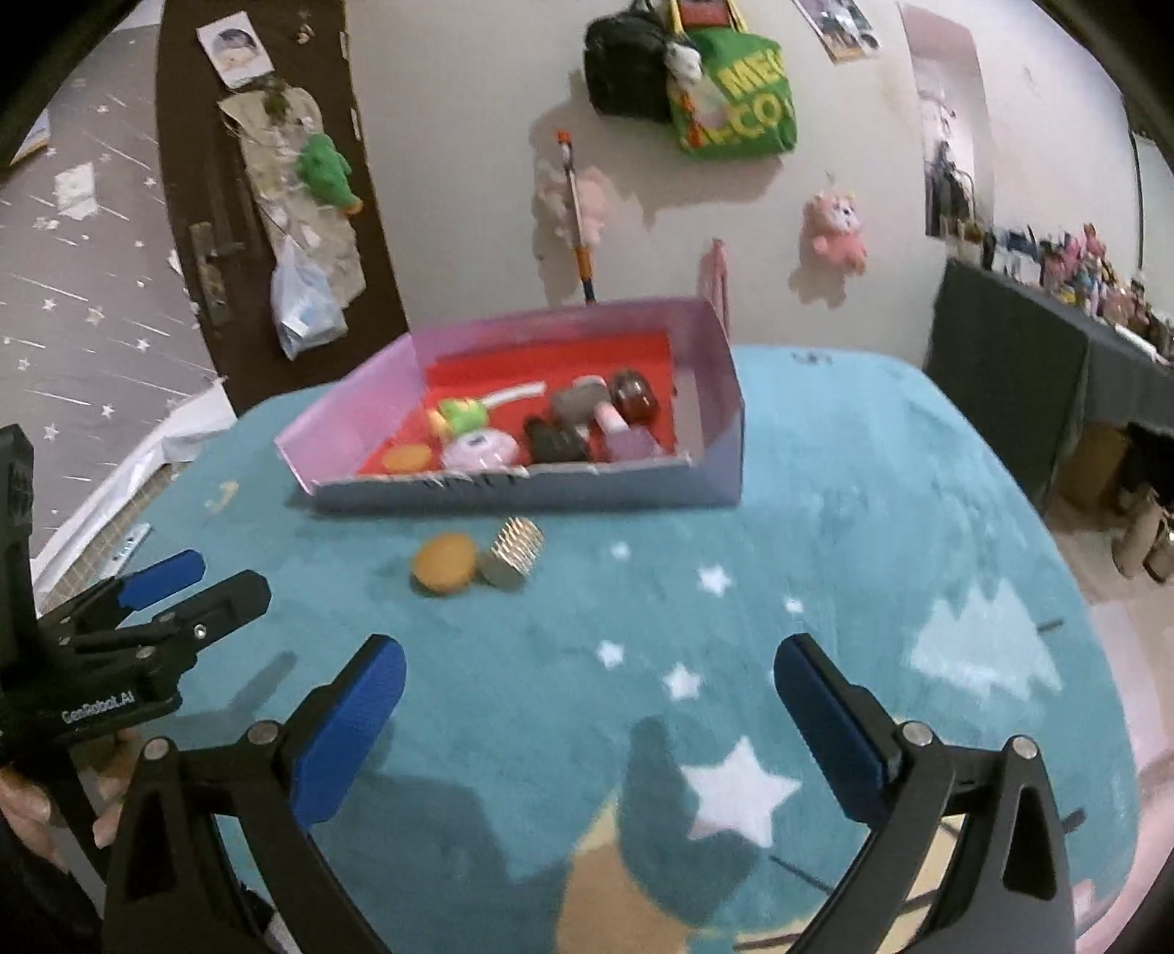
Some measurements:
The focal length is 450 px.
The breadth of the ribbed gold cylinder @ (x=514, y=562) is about 2.4cm.
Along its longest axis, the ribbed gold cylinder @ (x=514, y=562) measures 3.9cm.
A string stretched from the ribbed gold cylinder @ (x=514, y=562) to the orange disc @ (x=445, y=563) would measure 4.1cm.
